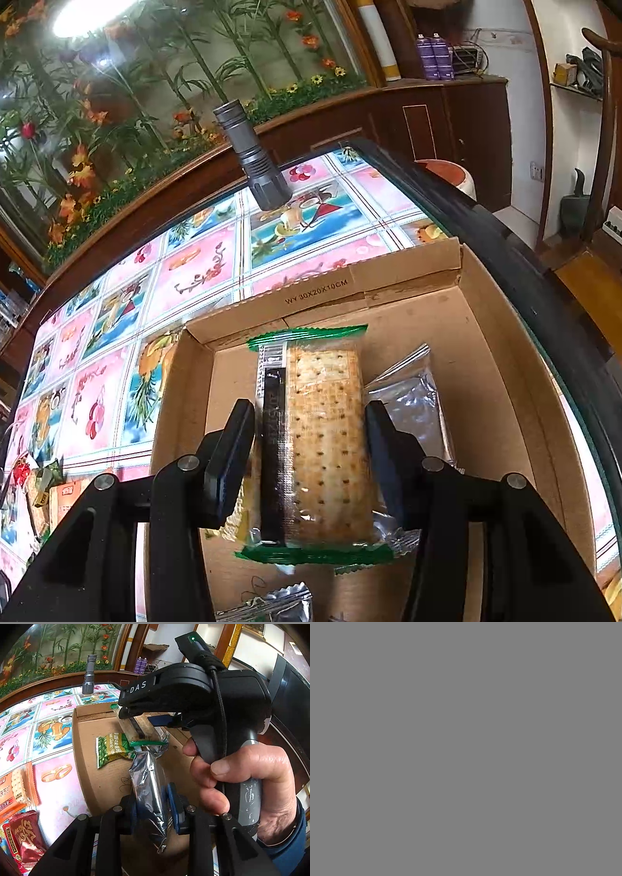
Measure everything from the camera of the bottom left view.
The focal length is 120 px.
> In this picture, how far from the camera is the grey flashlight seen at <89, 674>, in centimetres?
29.9 cm
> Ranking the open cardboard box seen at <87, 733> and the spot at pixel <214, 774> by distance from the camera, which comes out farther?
The open cardboard box seen at <87, 733>
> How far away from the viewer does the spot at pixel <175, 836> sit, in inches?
4.4 in
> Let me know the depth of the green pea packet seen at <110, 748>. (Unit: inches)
5.8 in
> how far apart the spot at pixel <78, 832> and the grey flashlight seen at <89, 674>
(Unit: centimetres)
44.9 cm
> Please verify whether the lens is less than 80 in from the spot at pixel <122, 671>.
Yes
